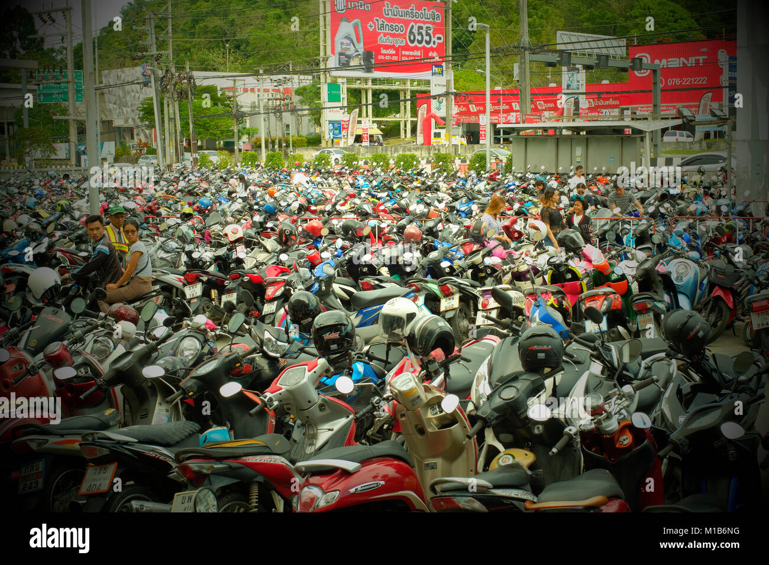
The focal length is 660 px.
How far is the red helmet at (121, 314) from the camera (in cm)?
564.1
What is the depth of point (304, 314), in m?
4.676
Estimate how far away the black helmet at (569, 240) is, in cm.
735.5
